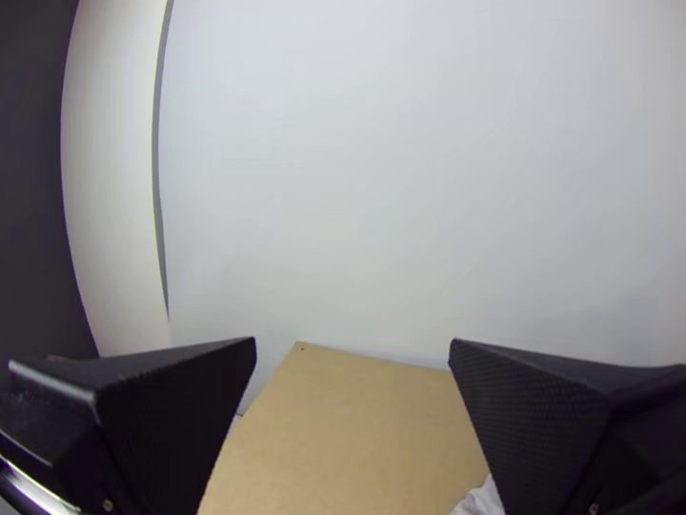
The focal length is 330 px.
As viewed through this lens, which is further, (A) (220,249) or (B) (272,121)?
(A) (220,249)

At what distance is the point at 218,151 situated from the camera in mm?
664

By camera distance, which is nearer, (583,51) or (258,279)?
(583,51)

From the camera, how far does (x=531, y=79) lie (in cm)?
46.3

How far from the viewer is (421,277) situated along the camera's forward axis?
0.64 metres

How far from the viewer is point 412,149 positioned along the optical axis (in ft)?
1.86

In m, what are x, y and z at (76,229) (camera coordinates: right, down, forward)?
(-0.976, -0.106, 0.911)

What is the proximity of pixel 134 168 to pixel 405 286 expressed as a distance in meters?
0.76

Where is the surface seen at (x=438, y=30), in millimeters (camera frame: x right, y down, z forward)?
(171, -416, 480)

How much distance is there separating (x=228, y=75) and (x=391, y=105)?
1.185 ft

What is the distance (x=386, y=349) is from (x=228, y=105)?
0.64m

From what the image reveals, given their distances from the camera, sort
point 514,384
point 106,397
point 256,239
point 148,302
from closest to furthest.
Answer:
point 106,397
point 514,384
point 256,239
point 148,302

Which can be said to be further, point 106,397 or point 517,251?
point 517,251

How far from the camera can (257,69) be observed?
587 millimetres

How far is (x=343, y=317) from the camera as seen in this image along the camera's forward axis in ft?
2.32

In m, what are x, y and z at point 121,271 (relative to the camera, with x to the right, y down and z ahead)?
(-0.709, 0.042, 0.883)

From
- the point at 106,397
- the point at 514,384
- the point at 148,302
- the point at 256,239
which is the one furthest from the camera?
the point at 148,302

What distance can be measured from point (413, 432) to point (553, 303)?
0.39 metres

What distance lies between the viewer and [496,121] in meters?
0.51

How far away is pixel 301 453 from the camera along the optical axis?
0.45 metres

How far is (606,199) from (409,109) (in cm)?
42.9

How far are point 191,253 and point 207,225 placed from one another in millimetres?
95

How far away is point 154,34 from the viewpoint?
62.0 centimetres
